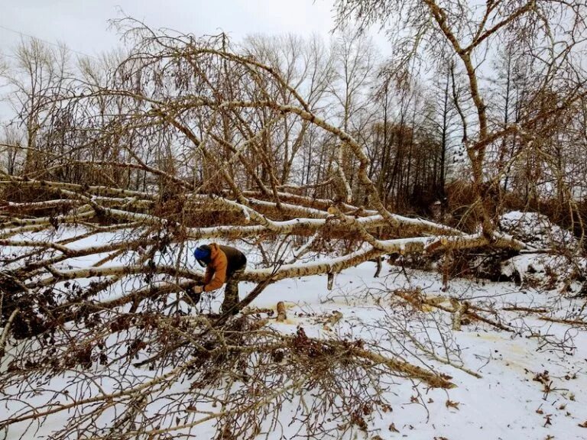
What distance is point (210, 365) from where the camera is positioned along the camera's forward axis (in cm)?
310

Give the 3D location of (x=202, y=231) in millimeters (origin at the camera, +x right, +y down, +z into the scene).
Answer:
(-891, 108, 3178)

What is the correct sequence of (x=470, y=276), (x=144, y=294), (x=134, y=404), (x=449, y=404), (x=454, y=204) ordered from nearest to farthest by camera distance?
(x=134, y=404) → (x=449, y=404) → (x=144, y=294) → (x=454, y=204) → (x=470, y=276)

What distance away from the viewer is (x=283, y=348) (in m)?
3.44

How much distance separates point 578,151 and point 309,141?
5333 millimetres

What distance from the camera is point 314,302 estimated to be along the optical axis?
6.25 m

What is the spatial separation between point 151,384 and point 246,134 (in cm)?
247

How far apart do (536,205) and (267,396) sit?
3749 mm

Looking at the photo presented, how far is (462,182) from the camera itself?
3949 mm

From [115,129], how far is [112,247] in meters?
1.72

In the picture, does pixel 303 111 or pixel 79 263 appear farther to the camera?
pixel 79 263

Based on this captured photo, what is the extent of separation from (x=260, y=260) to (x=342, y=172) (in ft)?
14.0

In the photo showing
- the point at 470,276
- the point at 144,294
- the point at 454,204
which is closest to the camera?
the point at 144,294

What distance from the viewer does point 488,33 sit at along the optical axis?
3.60 metres

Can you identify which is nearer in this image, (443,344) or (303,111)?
(303,111)

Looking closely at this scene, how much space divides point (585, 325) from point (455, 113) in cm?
1809

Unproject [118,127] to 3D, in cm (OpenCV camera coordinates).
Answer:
(-119, -63, 221)

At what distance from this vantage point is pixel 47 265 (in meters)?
3.41

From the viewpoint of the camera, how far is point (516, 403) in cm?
294

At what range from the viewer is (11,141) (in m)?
3.87

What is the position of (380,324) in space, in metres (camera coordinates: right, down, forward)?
(1.21, 1.46, 4.55)

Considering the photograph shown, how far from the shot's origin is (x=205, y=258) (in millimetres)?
4297

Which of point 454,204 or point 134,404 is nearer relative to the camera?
point 134,404
